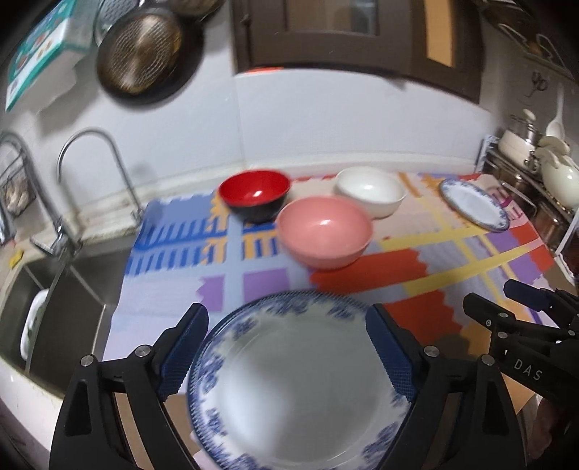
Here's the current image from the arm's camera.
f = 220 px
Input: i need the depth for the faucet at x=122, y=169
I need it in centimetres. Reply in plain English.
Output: The distance between the lens and the faucet at x=122, y=169 is 29.5 cm.
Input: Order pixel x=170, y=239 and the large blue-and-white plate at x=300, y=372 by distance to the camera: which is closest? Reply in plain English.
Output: Of pixel x=170, y=239 and the large blue-and-white plate at x=300, y=372, the one in front from the camera's view is the large blue-and-white plate at x=300, y=372.
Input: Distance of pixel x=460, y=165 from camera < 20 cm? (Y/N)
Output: N.
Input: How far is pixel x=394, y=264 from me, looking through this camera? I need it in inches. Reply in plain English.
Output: The camera sees pixel x=394, y=264 at a depth of 11.4 in.
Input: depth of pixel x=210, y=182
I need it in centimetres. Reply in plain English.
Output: The camera is separated from pixel x=210, y=182 by 43.4 cm.
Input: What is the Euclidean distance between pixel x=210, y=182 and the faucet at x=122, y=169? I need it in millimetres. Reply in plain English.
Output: The straight-line distance between pixel x=210, y=182 and the faucet at x=122, y=169 is 191 mm.
